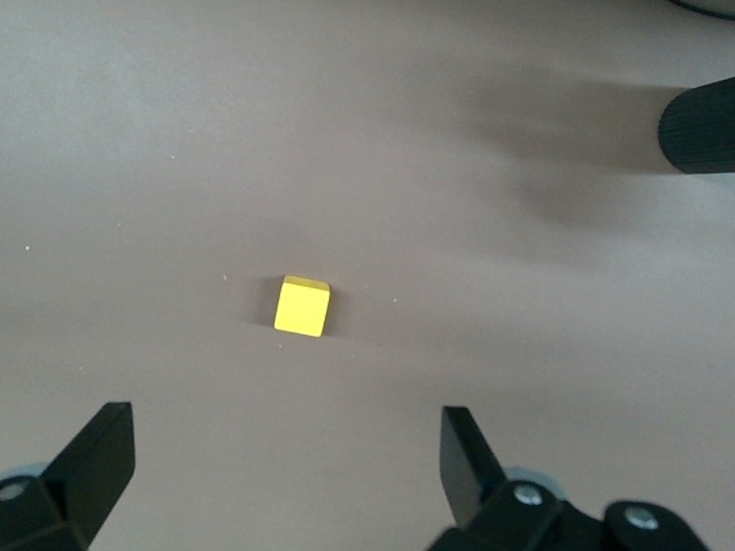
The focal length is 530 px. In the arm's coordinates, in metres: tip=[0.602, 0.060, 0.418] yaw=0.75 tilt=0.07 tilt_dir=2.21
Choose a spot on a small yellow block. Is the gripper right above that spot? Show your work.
Small yellow block: at (303, 301)
Going straight down, the gripper lands at: (310, 264)
Error right in the image ≈ -0.007 m
Error up in the image ≈ -0.032 m
Image right, in the arm's axes = (cos(yaw), sin(yaw)) = (cos(0.75), sin(0.75)) = (0.732, 0.682)
Image up, in the arm's axes = (-sin(yaw), cos(yaw)) = (-0.682, 0.732)
Move = error right * image right + error up * image up = -0.007 * (0.732, 0.682) + (-0.032) * (-0.682, 0.732) = (0.017, -0.028) m
Goal = tip + move = (0.602, 0.060) + (0.017, -0.028) = (0.619, 0.032) m
Length of the move = sqrt(0.017^2 + (-0.028)^2) = 0.033 m
Lined up (within 0.02 m)? 0.033 >= 0.02, so no
